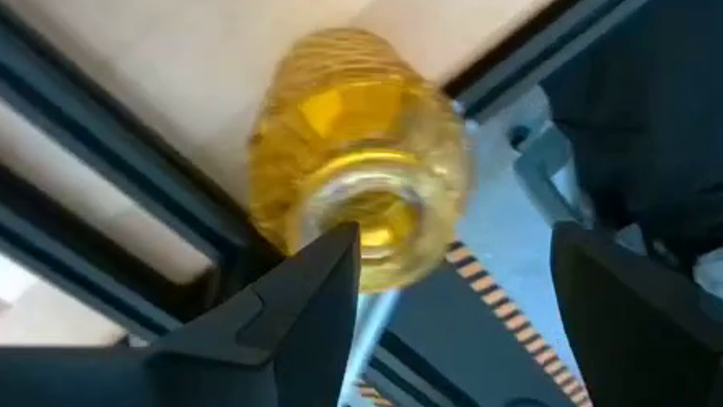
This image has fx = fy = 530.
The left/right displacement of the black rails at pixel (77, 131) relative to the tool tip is 140 mm left.
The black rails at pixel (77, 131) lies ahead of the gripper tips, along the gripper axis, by 99 mm.
